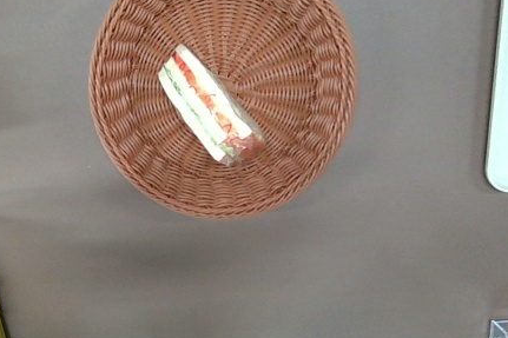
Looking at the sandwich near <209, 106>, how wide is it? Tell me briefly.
It's about 5.4 centimeters across.
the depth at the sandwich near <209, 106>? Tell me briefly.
About 46.3 centimeters.
